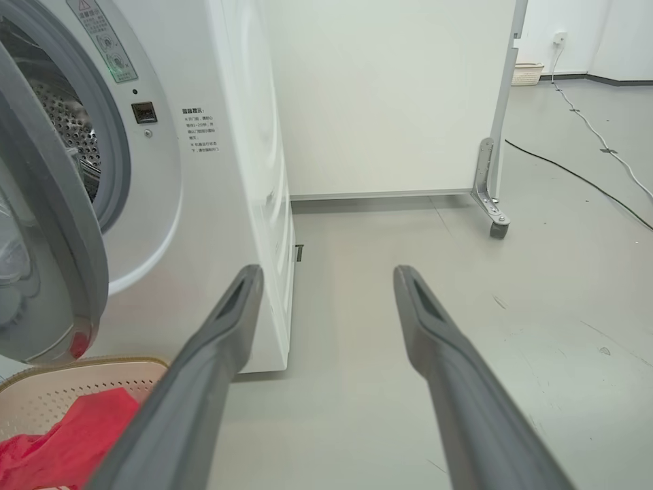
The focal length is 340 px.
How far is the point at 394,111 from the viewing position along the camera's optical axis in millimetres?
875

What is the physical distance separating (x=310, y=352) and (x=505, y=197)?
86.5 cm

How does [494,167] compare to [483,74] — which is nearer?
[483,74]

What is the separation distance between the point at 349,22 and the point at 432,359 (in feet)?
2.813

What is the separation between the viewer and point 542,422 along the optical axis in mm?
509

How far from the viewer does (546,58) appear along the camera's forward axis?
264.1cm

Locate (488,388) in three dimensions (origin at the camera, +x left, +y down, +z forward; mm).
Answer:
(-32, 28, 66)

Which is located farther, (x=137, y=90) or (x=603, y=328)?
(x=603, y=328)

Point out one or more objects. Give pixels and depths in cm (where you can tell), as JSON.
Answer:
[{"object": "washing machine", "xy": [220, 169], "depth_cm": 35.3}, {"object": "white panel", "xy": [390, 95], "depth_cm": 84.9}, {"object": "basket", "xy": [43, 391], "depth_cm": 45.5}, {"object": "door", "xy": [49, 225]}]

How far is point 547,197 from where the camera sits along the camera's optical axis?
1.107 metres

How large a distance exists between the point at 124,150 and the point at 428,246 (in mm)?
753

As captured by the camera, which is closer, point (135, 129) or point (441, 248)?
point (135, 129)

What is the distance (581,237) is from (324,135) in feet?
2.442

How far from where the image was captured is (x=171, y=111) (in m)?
0.315

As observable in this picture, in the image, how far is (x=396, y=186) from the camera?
1.007 m

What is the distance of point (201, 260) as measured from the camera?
0.419 m

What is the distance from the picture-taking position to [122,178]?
1.200 feet

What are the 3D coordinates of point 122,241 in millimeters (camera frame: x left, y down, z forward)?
(262, -4, 416)
